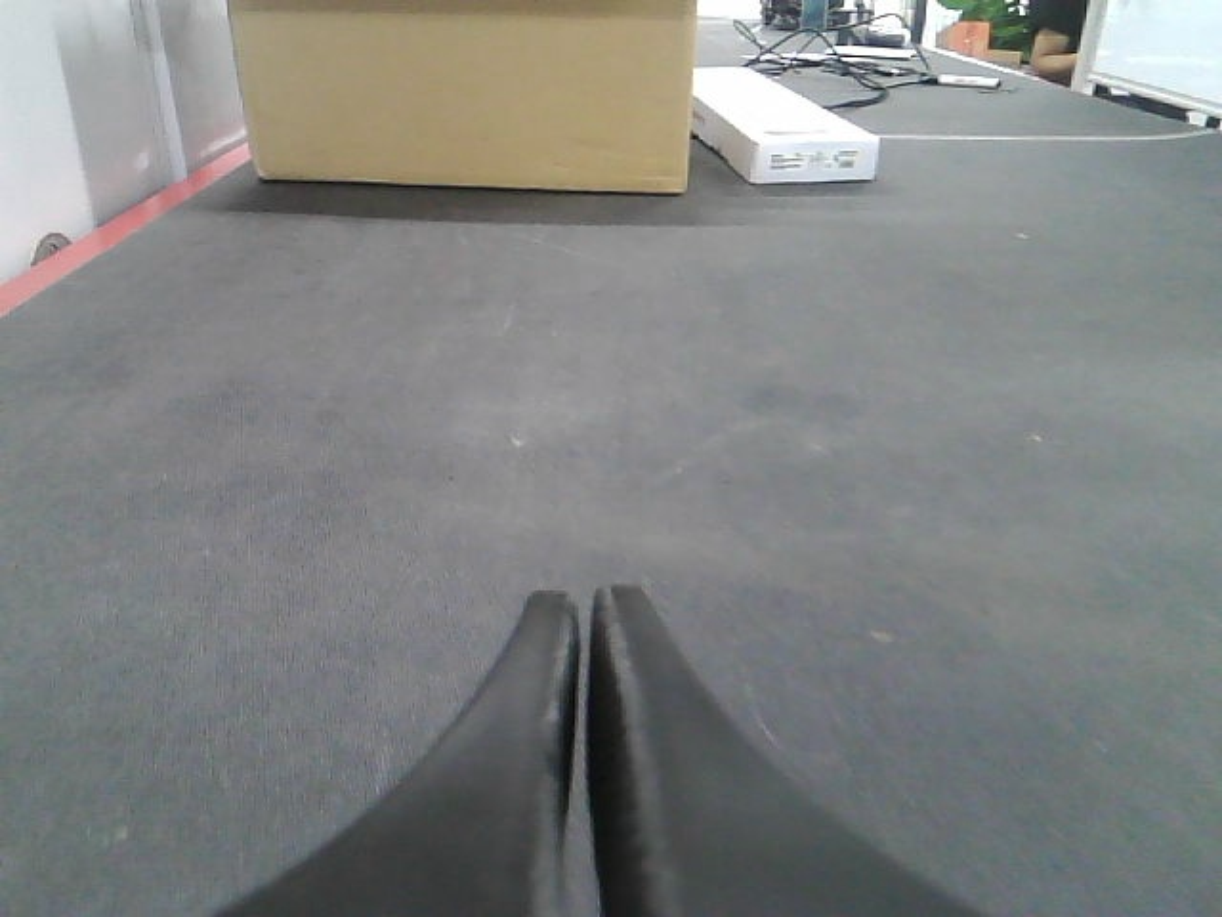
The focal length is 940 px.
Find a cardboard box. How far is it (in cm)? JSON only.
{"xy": [468, 98], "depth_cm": 95.7}
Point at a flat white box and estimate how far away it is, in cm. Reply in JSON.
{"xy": [783, 134], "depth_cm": 105.0}
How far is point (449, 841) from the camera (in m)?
0.066
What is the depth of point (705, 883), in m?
0.061
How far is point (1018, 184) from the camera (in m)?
1.043
